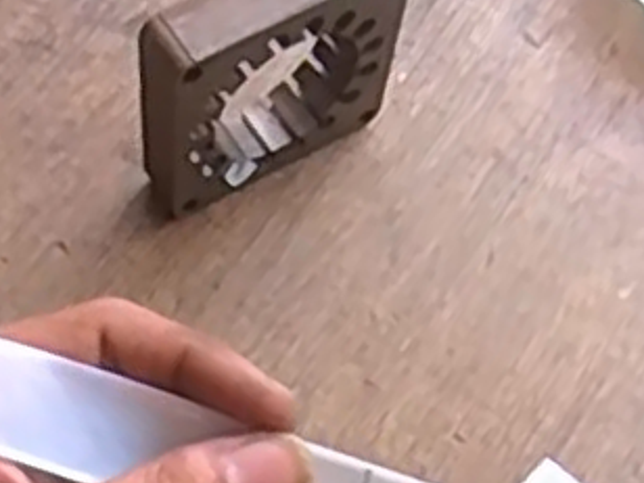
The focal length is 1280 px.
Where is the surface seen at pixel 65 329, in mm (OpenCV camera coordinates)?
(-58, 20, 287)

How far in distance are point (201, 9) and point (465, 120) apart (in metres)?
0.11

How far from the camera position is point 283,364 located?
0.36 metres

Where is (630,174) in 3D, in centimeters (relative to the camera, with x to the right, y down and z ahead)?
(9.5, -2.0, 40.8)

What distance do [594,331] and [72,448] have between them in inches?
6.63

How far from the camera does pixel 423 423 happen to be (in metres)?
0.36

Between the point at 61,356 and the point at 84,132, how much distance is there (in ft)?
0.41

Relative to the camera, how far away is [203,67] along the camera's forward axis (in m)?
0.33

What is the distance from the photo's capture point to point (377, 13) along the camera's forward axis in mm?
355

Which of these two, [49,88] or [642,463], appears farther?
[49,88]

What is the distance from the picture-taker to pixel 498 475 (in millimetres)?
352

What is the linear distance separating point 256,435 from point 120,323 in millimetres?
40

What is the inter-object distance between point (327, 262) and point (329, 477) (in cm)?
11.0

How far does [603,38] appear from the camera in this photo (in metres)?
0.43

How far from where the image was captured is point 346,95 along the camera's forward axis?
0.38m

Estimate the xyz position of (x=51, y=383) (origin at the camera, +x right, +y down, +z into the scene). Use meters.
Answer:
(-0.061, 0.032, 0.283)

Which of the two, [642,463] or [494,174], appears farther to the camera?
[494,174]

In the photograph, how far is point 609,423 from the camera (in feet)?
1.20

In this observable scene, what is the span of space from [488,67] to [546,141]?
0.104ft

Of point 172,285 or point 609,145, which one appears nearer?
point 172,285

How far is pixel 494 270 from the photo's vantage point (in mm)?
386
